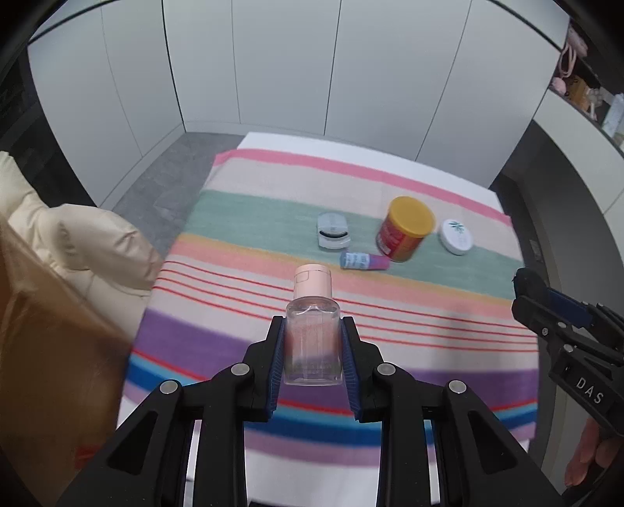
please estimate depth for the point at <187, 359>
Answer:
211 mm
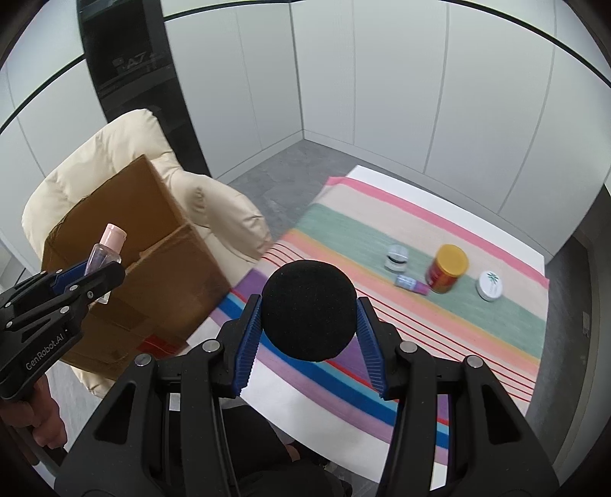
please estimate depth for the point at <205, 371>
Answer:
61 mm
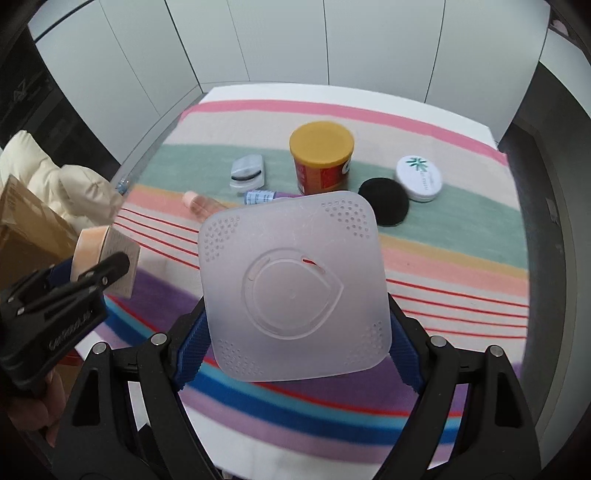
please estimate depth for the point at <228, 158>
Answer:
275 mm
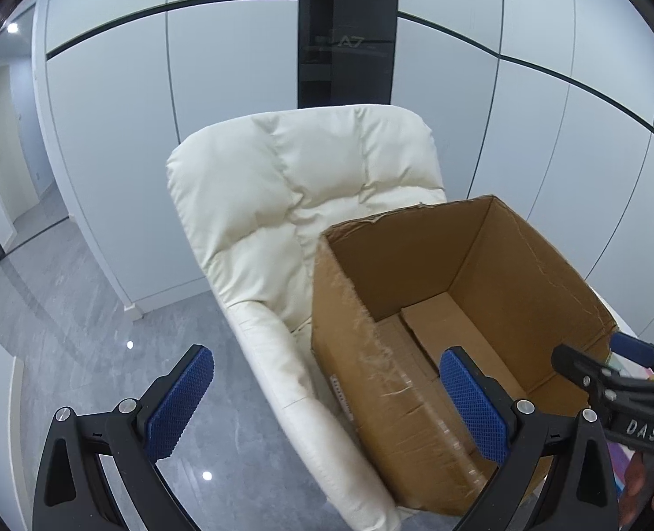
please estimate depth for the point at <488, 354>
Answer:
394 mm
